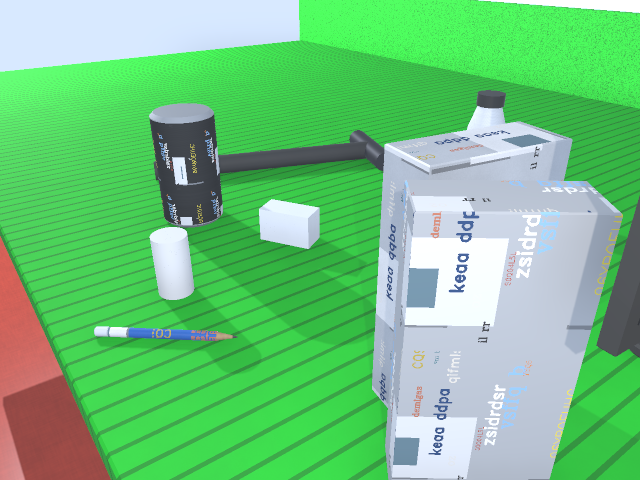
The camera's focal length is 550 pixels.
- which nearer the cylinder near (x=172, y=263) vs the can near (x=187, y=163): cylinder
- closer one (the hammer near (x=304, y=155), the box near (x=492, y=323)): box
- the spot at (x=178, y=279) depth value (centimetres): 47
- far object the spot at (x=309, y=317) vs the spot at (x=444, y=269): spot at (x=309, y=317)
- the spot at (x=343, y=210) z-depth (centimetres): 64
- the spot at (x=130, y=175)-the spot at (x=501, y=127) closer to camera: spot at (x=501, y=127)
- straight-line distance the can near (x=187, y=163) to the box near (x=492, y=323) (centimetres): 40
- the spot at (x=206, y=301) camera distance (centimetres): 47
